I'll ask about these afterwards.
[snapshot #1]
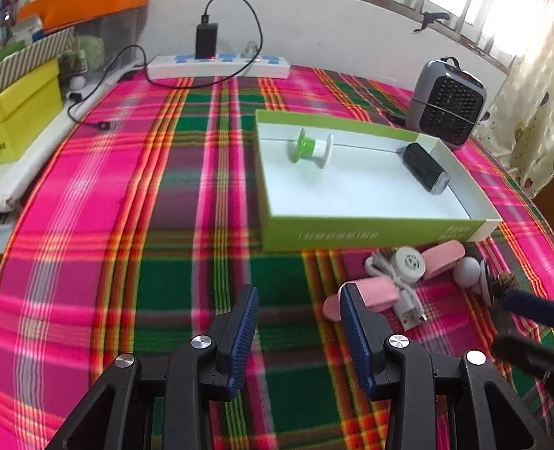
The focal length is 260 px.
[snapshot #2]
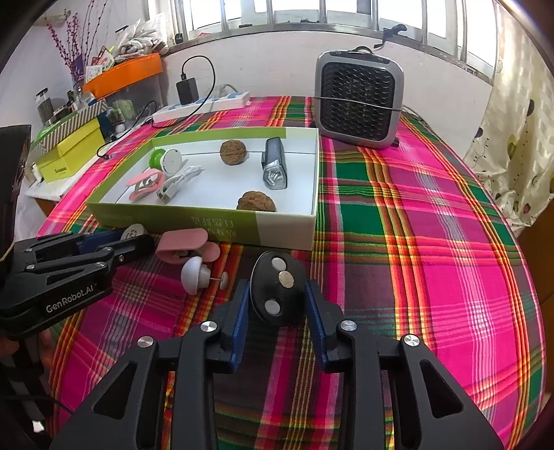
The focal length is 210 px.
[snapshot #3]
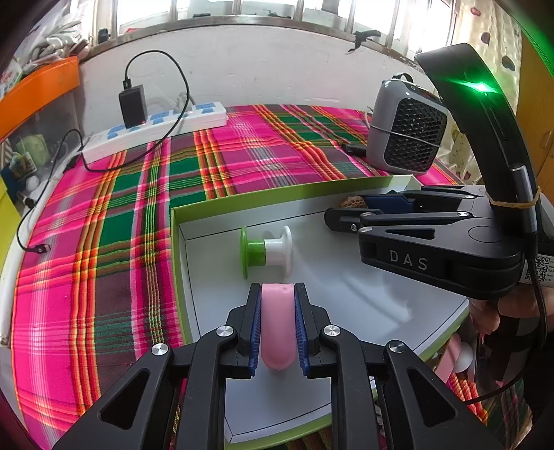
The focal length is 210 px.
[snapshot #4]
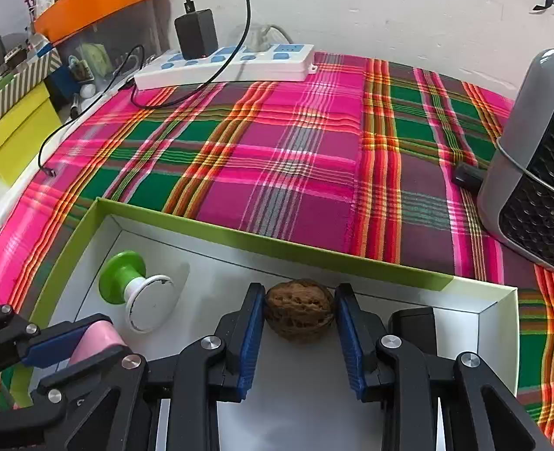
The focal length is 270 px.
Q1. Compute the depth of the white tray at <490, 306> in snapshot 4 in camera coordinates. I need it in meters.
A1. 0.097 m

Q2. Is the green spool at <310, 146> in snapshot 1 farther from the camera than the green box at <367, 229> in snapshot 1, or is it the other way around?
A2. the green spool

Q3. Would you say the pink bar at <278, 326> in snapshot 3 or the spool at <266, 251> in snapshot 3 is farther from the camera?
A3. the spool

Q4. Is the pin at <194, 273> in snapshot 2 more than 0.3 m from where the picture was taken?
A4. no

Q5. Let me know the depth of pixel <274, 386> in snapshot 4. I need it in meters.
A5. 0.108 m

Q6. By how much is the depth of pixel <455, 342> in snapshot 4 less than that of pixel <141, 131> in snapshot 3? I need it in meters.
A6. 0.142 m

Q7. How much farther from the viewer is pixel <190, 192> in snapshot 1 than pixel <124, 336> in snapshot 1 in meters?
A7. 0.081 m

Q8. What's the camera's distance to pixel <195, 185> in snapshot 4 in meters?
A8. 0.185 m

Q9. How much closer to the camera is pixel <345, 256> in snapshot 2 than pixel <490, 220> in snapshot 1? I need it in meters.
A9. 0.041 m

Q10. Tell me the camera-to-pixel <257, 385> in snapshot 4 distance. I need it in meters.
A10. 0.109 m

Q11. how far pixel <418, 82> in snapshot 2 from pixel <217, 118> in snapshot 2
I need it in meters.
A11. 0.523 m

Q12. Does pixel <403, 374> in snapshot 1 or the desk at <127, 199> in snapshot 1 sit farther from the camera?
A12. the desk at <127, 199> in snapshot 1

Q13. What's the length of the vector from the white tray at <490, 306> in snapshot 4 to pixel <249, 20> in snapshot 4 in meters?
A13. 0.318 m

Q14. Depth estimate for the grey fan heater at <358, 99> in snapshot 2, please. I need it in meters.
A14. 0.209 m

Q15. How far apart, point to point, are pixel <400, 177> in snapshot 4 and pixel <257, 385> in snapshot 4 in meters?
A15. 0.159 m

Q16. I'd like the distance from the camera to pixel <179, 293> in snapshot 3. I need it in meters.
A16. 0.098 m

